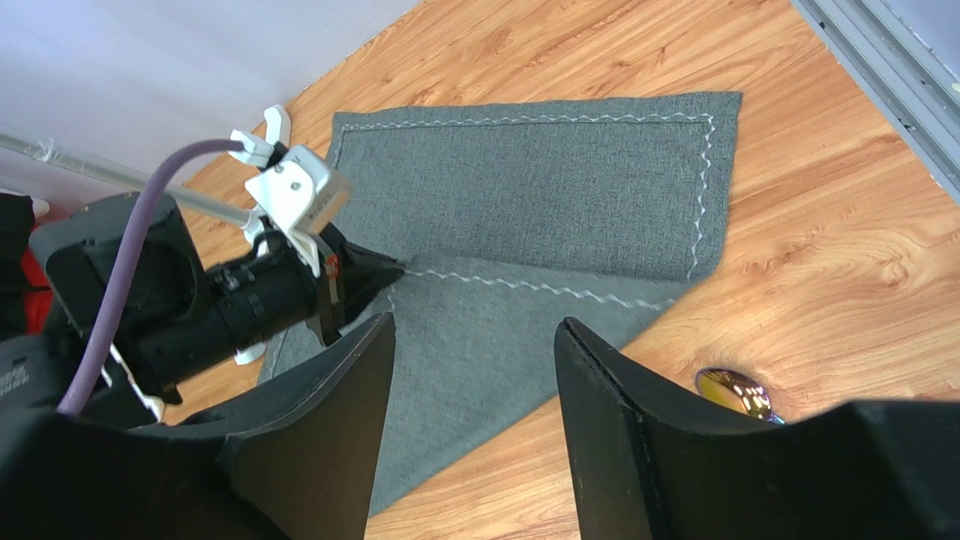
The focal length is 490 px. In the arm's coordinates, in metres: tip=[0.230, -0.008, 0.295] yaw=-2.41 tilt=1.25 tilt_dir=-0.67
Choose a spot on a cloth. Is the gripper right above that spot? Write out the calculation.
Cloth: pixel (544, 205)
Where the gripper would land: (643, 388)
Offset right in the picture ≈ -0.073 m
Offset up in the picture ≈ 0.177 m
Picture right, in the arm's axes = (cos(yaw), sin(yaw)) = (cos(-2.41), sin(-2.41)) = (-0.744, -0.668)
Picture up, in the arm's axes = (-sin(yaw), cos(yaw)) = (0.668, -0.744)
Move = offset right × picture right + offset up × picture up = -0.073 × (-0.744, -0.668) + 0.177 × (0.668, -0.744) = (0.173, -0.083) m
New position = tip + move = (0.230, -0.008) + (0.173, -0.083) = (0.403, -0.091) m
Distance to move = √(0.173² + (-0.083)²) = 0.192 m
Lined up (within 0.02 m)? 0.192 ≥ 0.02, so no
